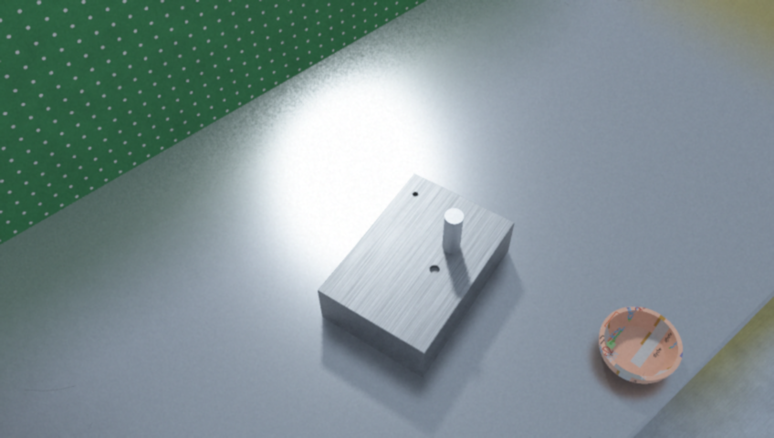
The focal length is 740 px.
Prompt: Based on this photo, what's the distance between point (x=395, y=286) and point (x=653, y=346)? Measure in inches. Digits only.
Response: 9.3

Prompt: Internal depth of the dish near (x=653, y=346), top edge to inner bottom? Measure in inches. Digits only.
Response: 0.7

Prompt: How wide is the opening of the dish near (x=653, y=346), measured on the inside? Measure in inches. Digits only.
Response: 2.5

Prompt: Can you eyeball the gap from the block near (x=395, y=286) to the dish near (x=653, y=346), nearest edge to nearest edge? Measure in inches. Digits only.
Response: 4.3

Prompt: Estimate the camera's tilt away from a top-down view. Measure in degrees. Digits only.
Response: 36

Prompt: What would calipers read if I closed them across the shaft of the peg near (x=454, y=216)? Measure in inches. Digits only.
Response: 0.6

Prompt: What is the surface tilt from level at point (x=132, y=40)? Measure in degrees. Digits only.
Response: 90

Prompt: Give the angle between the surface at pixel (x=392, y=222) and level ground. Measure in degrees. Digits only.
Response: 0

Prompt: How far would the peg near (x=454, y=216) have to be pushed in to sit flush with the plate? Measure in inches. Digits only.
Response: 1.8

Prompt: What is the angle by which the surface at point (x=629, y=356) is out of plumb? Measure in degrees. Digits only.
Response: 90

